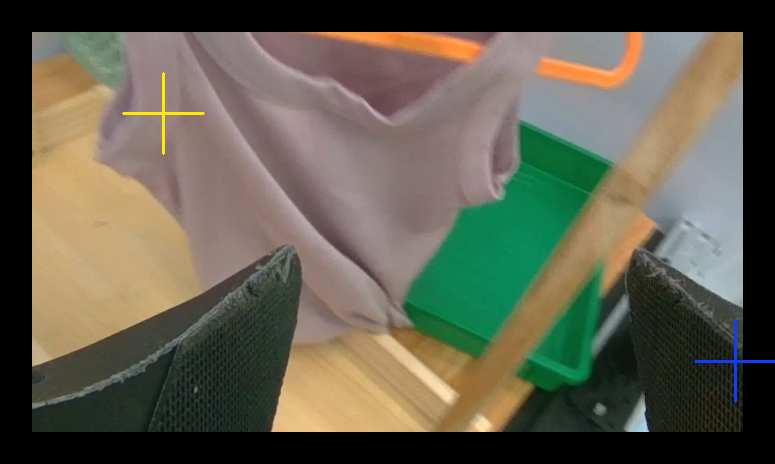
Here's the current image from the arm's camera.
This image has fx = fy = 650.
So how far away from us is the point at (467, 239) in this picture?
roughly 32.2 in
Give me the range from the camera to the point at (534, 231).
roughly 33.6 in
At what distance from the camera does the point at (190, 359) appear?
roughly 3.8 in
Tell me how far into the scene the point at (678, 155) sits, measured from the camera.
roughly 8.4 in
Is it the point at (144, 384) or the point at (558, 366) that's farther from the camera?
the point at (558, 366)
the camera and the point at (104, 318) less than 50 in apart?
yes
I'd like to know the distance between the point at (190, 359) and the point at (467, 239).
roughly 28.9 in
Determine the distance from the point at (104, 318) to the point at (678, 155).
roughly 22.5 in
